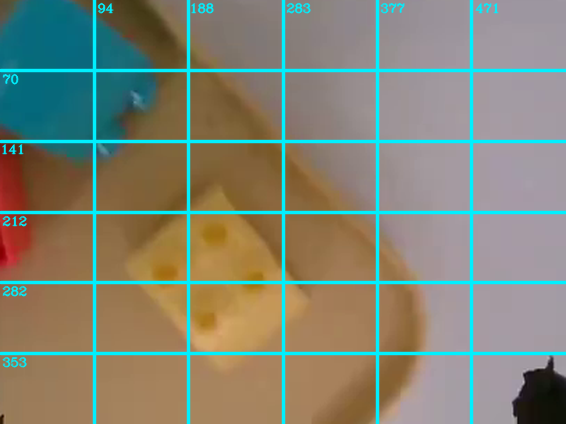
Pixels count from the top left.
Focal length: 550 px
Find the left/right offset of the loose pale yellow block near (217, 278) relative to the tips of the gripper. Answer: 11 mm to the left.
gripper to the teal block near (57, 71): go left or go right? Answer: Left.
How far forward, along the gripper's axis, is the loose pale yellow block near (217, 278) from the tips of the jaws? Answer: About 54 mm.
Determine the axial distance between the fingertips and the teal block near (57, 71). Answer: About 56 mm.
